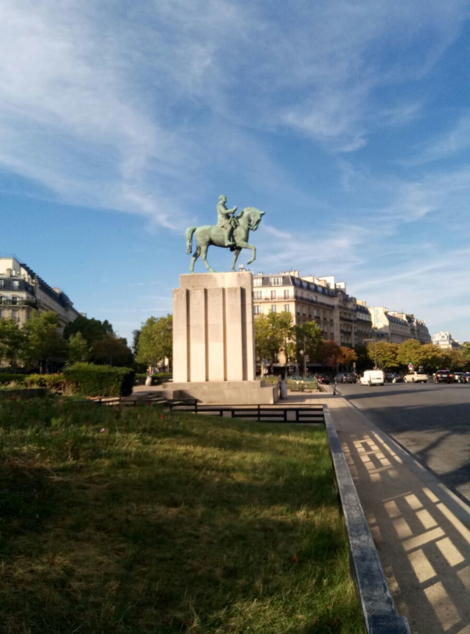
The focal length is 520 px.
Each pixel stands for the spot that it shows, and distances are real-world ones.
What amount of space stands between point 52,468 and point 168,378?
5090cm

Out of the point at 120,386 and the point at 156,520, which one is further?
the point at 120,386

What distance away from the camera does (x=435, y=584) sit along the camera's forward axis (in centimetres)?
460

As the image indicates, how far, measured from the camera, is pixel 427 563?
5117 mm

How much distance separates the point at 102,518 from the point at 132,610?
4.83 feet

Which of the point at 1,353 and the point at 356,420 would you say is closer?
the point at 356,420

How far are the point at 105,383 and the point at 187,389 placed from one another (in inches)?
149

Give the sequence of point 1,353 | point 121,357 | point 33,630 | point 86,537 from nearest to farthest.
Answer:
point 33,630
point 86,537
point 1,353
point 121,357

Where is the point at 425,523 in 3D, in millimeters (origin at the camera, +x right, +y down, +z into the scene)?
(2365, 2560, 6415)

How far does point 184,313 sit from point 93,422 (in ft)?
55.3

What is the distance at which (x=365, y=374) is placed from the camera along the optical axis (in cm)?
5904

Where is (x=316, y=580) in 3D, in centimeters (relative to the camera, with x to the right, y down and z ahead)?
(67, 218, 429)

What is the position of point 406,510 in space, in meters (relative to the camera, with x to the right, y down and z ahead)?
(2.33, 2.63, 7.03)

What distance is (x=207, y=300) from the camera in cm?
2544

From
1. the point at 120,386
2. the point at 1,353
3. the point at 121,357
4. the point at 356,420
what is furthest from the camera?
the point at 121,357

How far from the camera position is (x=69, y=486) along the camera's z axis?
17.9 ft

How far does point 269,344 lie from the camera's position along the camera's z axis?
73384 mm

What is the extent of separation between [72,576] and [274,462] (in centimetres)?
529

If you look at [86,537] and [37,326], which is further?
[37,326]

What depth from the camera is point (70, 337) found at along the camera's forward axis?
71673 millimetres

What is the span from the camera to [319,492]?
7225 millimetres

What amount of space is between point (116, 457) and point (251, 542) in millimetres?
2410

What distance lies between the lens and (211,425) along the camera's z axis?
11768mm
